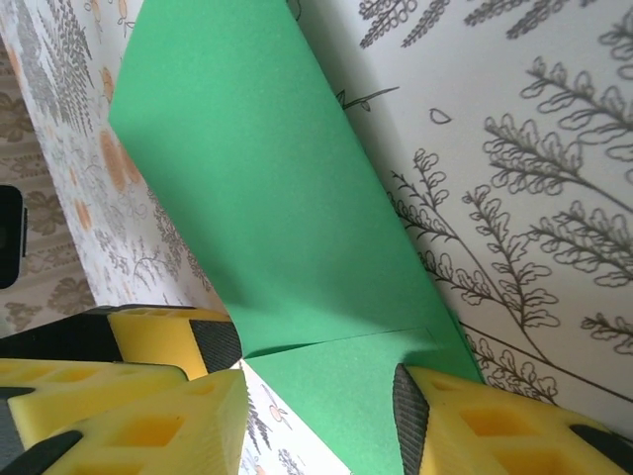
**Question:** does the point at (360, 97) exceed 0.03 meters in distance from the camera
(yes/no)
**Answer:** yes

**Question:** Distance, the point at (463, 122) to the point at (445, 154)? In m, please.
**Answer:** 0.007 meters

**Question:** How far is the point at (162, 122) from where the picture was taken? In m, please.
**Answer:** 0.127 meters

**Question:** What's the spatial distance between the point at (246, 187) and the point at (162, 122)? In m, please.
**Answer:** 0.042 meters

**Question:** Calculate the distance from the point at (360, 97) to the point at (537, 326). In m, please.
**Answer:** 0.055 meters

